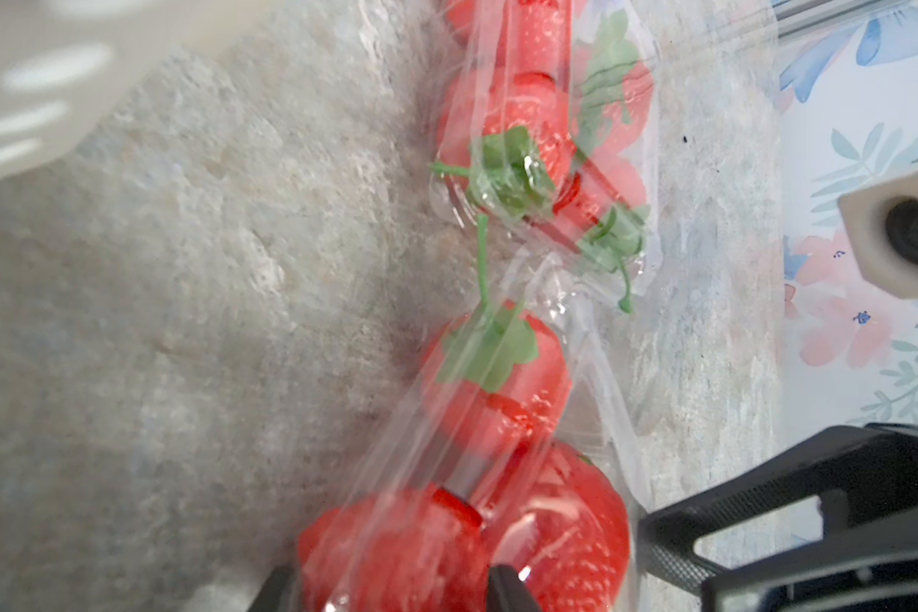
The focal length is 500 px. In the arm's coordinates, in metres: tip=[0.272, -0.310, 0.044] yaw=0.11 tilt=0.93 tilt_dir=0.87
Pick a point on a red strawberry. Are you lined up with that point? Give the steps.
Red strawberry: at (497, 375)
Where the gripper would land if it went straight down: (393, 585)
Error right in the picture: about 0.034 m
Error up in the picture: about 0.036 m
Picture right, in the arm's axes = (cos(yaw), sin(yaw)) = (cos(0.11), sin(0.11)) = (0.994, 0.110)
Picture up, in the arm's axes = (-sin(yaw), cos(yaw)) = (-0.110, 0.994)
Move = error right * picture right + error up * picture up = 0.034 * (0.994, 0.110) + 0.036 * (-0.110, 0.994) = (0.030, 0.040) m
New position = tip + move = (0.272, -0.310) + (0.030, 0.040) = (0.302, -0.270) m
Length of the move = sqrt(0.030^2 + 0.040^2) = 0.050 m
Lined up (within 0.02 m)? 0.050 >= 0.02, so no
